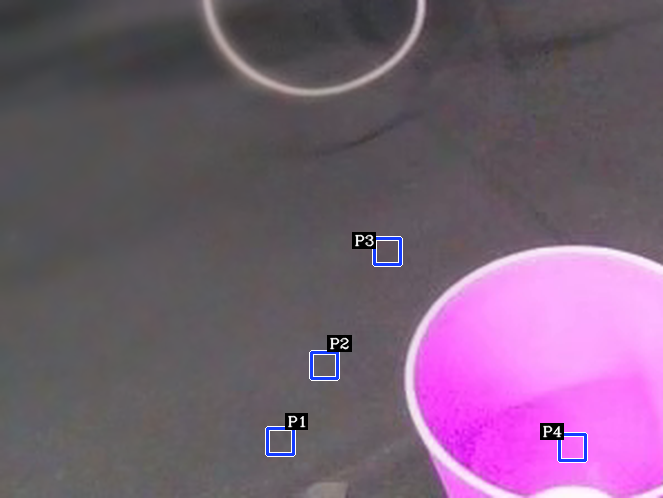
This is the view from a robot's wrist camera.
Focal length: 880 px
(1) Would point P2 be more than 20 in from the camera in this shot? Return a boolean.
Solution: false
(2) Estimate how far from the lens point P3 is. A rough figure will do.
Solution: The camera is 12 in from point P3.
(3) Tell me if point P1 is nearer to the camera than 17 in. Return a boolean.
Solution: true
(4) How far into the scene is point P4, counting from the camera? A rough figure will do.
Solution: Looks like 9 in.
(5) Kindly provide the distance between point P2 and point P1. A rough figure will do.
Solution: Estimated: 1 in.
